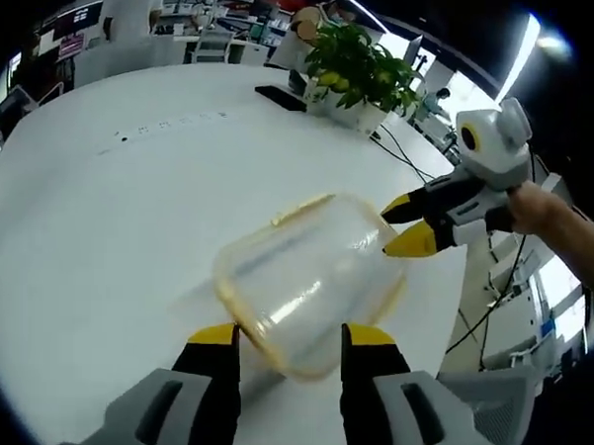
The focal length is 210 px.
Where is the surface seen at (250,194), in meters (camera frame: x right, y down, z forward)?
(-0.059, -0.036, 0.261)

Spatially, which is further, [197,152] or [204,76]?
[204,76]

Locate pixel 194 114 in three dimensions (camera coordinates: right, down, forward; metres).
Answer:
(-0.202, -0.216, 0.338)

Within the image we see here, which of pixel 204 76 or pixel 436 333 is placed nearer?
pixel 436 333

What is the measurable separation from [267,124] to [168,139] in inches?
8.24

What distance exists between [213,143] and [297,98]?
0.380 metres

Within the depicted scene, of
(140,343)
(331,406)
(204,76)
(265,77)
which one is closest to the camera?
(140,343)

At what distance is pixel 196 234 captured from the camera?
19.8 centimetres

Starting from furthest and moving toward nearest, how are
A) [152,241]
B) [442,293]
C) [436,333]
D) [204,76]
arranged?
[204,76], [442,293], [436,333], [152,241]

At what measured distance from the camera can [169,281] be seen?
15.8 cm

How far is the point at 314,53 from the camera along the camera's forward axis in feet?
1.562

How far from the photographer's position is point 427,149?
1.031m

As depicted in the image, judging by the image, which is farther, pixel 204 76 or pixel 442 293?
pixel 204 76

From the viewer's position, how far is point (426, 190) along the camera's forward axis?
0.191 m

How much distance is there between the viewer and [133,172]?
0.208m

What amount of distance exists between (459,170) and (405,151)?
63.4cm

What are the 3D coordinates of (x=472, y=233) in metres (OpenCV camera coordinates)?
(0.140, 0.008, 0.123)

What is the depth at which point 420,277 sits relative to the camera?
0.964 feet

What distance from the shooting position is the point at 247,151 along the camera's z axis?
1.035ft

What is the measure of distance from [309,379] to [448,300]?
302 mm

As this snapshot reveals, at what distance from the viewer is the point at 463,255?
42.0 cm

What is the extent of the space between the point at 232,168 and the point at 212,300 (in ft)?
0.604

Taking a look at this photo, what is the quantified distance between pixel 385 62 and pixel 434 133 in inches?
107.69
